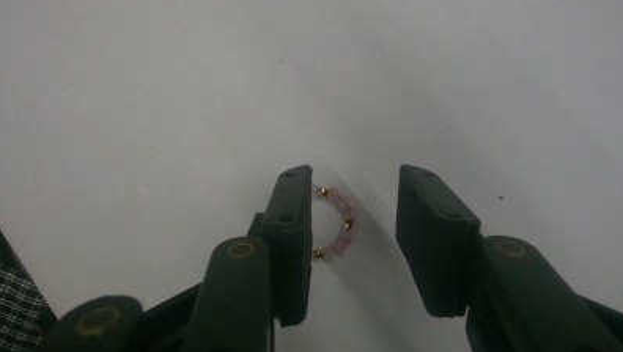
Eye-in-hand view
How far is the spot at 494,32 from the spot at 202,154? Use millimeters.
roughly 121 mm

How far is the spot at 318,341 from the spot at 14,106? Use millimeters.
roughly 142 mm

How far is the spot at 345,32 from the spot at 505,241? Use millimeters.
roughly 97 mm

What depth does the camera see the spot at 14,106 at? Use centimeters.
roughly 13.0 cm

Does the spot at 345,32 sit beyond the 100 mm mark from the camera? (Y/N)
Y

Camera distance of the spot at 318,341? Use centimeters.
roughly 11.7 cm

